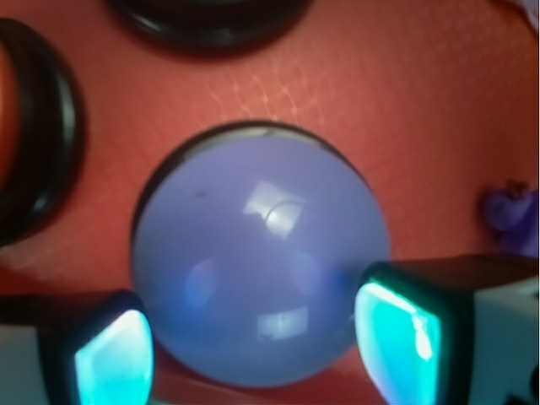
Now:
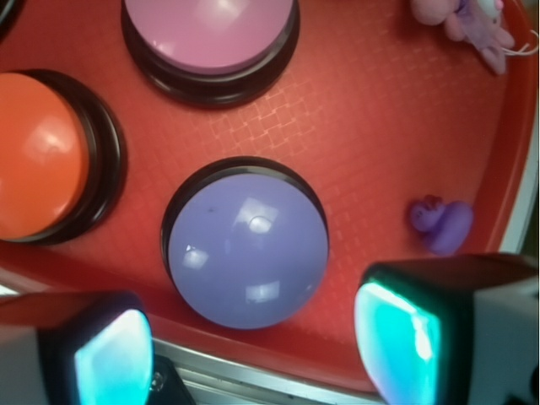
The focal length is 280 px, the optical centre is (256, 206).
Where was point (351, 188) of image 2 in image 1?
[404, 171]
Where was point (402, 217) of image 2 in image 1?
[471, 211]
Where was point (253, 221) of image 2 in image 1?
[273, 213]
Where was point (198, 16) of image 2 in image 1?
out of view
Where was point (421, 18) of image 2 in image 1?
out of view
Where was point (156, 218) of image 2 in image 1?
[128, 214]
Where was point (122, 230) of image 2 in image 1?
[80, 232]
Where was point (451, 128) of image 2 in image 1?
[523, 95]
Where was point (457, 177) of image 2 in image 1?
[534, 159]
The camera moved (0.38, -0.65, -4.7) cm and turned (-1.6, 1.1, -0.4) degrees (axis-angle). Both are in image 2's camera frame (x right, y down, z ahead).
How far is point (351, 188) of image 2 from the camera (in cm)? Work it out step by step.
In image 1: (404, 171)
Lens distortion: small
Corrected for the turn = (404, 171) rotated by (1.6, -1.1, 0.4) degrees = (398, 164)
Shift in x = 398 - 351 = 47 px
Pixels from centre = 398 - 256 = 142 px
Depth = (focal length * move right - pixels from centre * move ahead) / shift = (280 * 0.38 - 142 * (-4.7)) / 47 = (106.4 - (-667.4)) / 47 = 773.8 / 47 = 16.5 cm
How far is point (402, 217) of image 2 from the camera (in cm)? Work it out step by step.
In image 1: (471, 211)
Lens distortion: too large to triangulate
Estimated depth: about 16.3 cm
